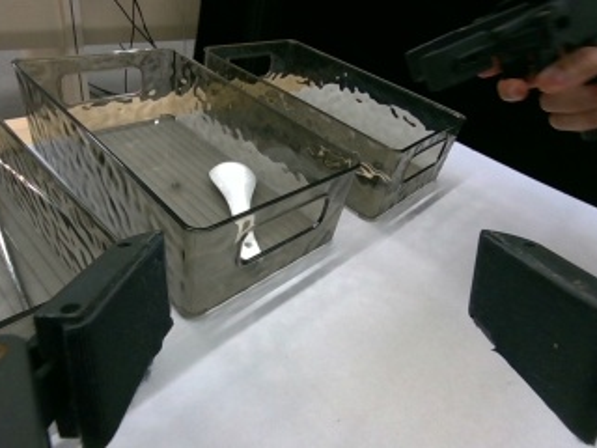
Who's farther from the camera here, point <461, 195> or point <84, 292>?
Point <461, 195>
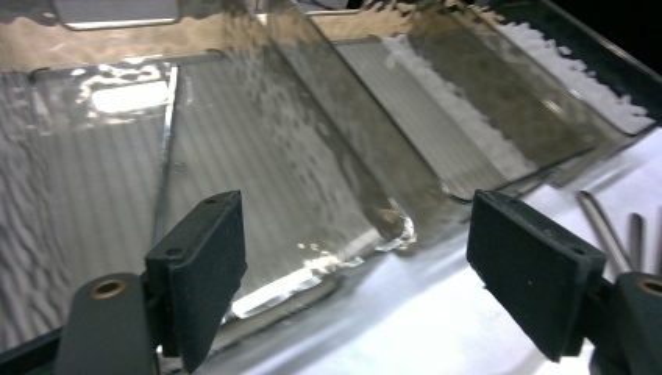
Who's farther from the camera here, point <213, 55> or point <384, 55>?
Point <384, 55>
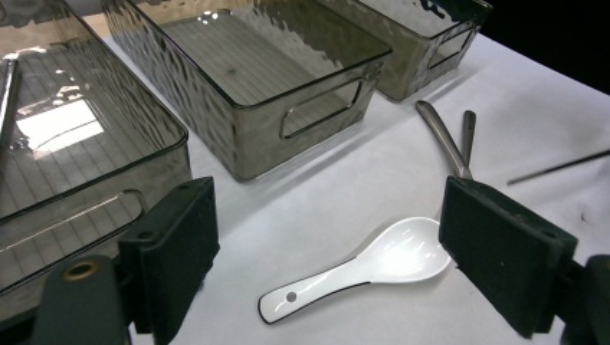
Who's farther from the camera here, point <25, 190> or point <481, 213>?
Point <25, 190>
